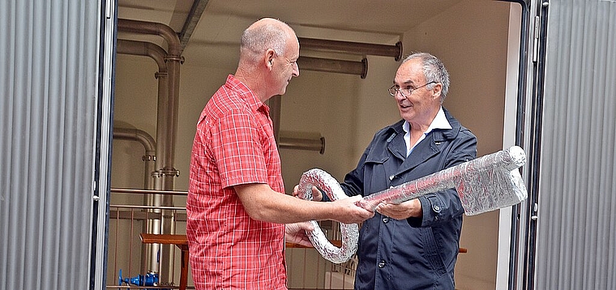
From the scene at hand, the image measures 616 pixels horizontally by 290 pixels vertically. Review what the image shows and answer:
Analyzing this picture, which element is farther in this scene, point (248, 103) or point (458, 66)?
point (458, 66)

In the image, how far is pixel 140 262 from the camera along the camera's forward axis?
28.6 ft

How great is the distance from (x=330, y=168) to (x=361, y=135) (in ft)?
2.53

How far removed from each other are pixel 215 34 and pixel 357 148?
203 cm

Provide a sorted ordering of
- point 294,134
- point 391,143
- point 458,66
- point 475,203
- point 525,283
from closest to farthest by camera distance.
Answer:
point 475,203 < point 391,143 < point 525,283 < point 458,66 < point 294,134

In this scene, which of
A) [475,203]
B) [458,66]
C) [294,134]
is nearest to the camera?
[475,203]

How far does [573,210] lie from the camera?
9.94 ft

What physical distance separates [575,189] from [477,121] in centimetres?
246

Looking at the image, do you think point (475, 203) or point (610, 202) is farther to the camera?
point (610, 202)

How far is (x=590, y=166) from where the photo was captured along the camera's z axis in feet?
10.0

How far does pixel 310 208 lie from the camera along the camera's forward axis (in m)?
1.93

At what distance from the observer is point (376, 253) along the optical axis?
7.99 feet

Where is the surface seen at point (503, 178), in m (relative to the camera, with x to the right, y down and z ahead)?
(0.47, 0.08, 1.85)

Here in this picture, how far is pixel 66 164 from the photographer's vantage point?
2.51m

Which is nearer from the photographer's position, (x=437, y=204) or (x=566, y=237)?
(x=437, y=204)

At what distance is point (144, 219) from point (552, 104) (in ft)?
21.0

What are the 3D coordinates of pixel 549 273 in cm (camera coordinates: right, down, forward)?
(94, 50, 300)

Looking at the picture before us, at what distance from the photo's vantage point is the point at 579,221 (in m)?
3.03

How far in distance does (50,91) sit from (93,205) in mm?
395

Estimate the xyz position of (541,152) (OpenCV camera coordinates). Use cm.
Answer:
(90, 3, 298)

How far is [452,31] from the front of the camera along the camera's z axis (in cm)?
595

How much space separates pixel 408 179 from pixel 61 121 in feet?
3.71

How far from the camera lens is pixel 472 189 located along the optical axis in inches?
76.4
